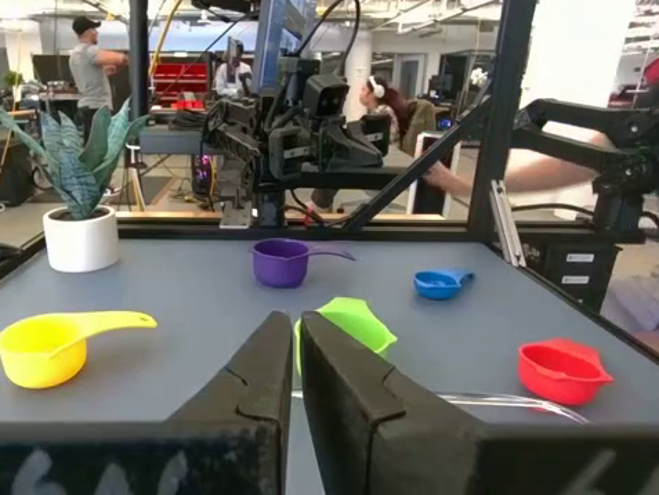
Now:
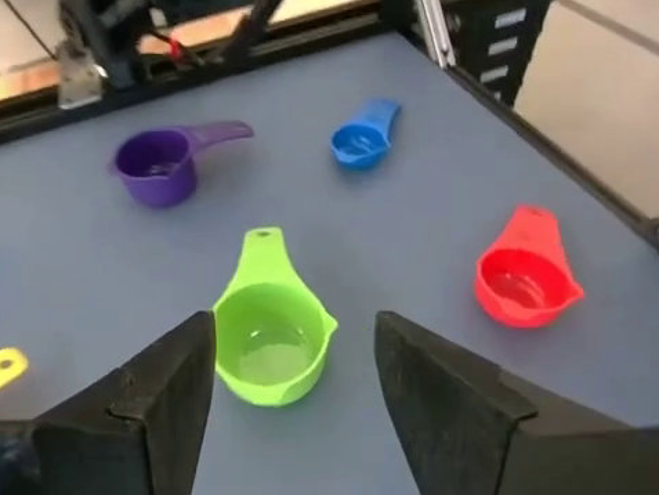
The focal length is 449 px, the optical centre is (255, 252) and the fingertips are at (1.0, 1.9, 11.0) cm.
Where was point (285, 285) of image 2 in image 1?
[360, 316]
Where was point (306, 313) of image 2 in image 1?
[370, 331]
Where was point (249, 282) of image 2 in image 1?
[330, 310]
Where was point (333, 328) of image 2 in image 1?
[393, 341]
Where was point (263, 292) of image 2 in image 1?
[341, 318]
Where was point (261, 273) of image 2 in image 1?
[343, 309]
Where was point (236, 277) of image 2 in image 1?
[322, 308]
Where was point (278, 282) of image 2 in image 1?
[354, 314]
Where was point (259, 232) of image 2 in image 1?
[347, 298]
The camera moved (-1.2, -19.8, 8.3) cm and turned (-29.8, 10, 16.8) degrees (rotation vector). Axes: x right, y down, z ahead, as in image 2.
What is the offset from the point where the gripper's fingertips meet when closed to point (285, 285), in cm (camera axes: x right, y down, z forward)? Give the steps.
Same point in image 1: (360, 316)
Lens distortion: small
Without the rotation = (360, 316) rotated by (29.8, -10, -16.8) degrees = (263, 54)
Disparity in y = 54 - 285 = -231 px
Pixels from centre = 54 - 252 = -198 px
Depth = (focal length * move down - pixels from centre * move ahead) / disparity = (449 * (-19.8) - (-198) * 8.3) / (-231) = (-8890.2 - (-1643.4)) / (-231) = -7246.8 / (-231) = 31.4 cm
Right of the camera = (x - centre x) * depth / focal length = (285 - 255) * 31.4 / 449 = 2.1 cm
Down from the camera = (y - centre y) * depth / focal length = (285 - 252) * 31.4 / 449 = 2.3 cm
From the fingertips = (right, down, depth) - fingertips = (2.1, 2.3, 31.4) - (1.0, 1.9, 11.0) = (1.1, 0.4, 20.4) cm
Is that point where the fingertips would close? no
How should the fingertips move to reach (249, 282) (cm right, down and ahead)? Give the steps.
Same point in image 1: (330, 310)
Lens distortion: small
Without the rotation = (330, 310) rotated by (29.8, -10, -16.8) degrees = (231, 56)
Disparity in y = 56 - 282 = -226 px
Pixels from centre = 56 - 252 = -196 px
Depth = (focal length * move down - pixels from centre * move ahead) / disparity = (449 * (-19.8) - (-196) * 8.3) / (-226) = (-8890.2 - (-1626.8)) / (-226) = -7263.4 / (-226) = 32.1 cm
Right of the camera = (x - centre x) * depth / focal length = (249 - 255) * 32.1 / 449 = -0.4 cm
Down from the camera = (y - centre y) * depth / focal length = (282 - 252) * 32.1 / 449 = 2.1 cm
From the fingertips = (right, down, depth) - fingertips = (-0.4, 2.1, 32.1) - (1.0, 1.9, 11.0) = (-1.4, 0.2, 21.1) cm
Is that point where the fingertips would close? no
